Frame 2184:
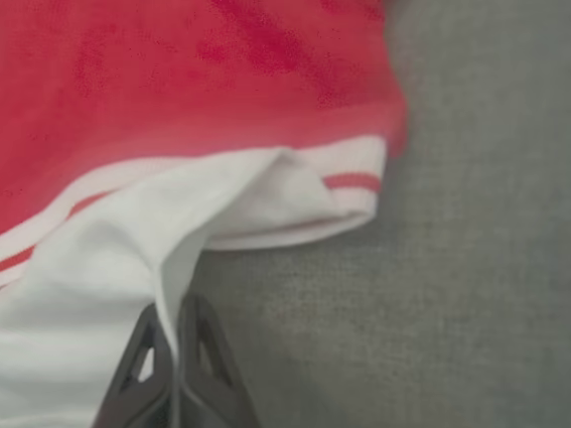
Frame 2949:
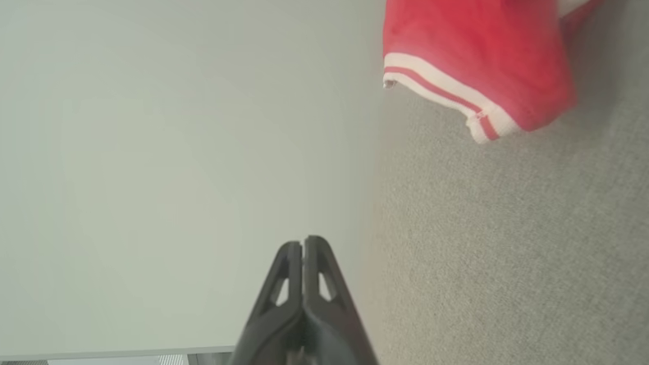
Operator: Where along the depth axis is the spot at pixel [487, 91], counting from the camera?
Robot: About 16.8 cm.
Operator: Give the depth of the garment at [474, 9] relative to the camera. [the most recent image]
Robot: 16.9 cm.
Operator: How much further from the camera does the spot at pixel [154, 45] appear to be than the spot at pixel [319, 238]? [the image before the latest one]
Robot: by 2.0 cm
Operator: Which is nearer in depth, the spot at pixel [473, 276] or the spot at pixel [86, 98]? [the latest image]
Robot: The spot at pixel [473, 276].
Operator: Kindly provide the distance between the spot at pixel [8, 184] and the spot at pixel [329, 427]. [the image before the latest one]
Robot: approx 12.0 cm
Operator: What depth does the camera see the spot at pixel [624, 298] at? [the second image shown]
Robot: Looks like 15.4 cm.
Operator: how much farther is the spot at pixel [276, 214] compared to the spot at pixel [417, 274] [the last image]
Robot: Roughly 55.4 cm farther from the camera.
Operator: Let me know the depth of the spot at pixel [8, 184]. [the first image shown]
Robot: That's 14.7 cm.
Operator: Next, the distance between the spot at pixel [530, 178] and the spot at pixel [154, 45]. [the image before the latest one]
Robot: Around 9.7 cm, point to point.
